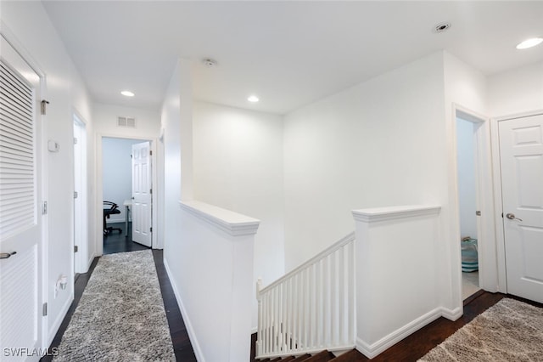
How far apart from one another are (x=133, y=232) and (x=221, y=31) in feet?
15.1

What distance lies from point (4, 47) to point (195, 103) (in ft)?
8.49

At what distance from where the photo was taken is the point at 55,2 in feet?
5.68

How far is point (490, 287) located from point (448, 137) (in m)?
1.98

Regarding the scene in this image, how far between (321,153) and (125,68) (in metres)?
2.83

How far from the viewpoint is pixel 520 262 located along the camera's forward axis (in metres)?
2.66

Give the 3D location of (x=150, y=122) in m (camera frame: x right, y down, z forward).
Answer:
(-2.27, -1.09, 4.47)

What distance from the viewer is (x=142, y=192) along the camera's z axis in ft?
15.9

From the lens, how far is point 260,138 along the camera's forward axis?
14.5 ft

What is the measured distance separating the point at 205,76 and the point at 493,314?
401 cm

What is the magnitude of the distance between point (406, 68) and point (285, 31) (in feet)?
4.82

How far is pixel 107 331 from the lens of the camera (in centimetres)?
207

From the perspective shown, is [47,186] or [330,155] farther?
[330,155]

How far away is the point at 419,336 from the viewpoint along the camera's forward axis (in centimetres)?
201

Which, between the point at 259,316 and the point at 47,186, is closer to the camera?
the point at 47,186

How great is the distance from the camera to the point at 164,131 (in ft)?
12.1

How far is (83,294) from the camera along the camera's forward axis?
2717 mm

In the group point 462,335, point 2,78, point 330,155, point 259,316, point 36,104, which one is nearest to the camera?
point 2,78

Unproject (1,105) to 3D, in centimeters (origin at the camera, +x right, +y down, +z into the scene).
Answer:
(-148, -41, 130)

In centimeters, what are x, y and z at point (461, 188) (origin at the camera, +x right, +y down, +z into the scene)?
(327, 12, 409)

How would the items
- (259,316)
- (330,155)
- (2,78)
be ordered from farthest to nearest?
(330,155) → (259,316) → (2,78)

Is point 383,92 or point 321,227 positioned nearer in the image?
point 383,92

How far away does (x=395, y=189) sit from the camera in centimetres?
270
